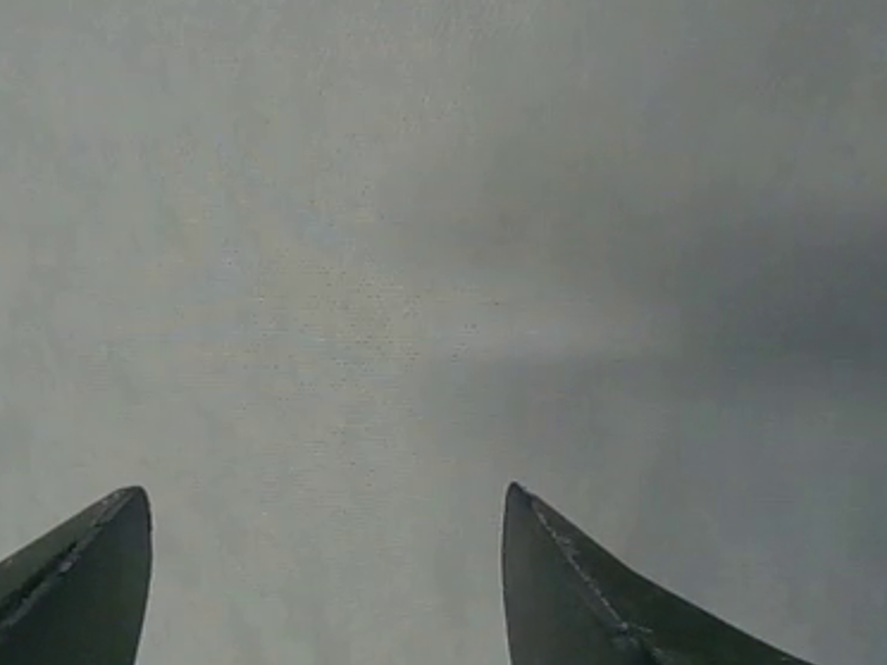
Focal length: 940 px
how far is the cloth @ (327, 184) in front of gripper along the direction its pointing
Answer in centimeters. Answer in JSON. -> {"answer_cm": 8.6}
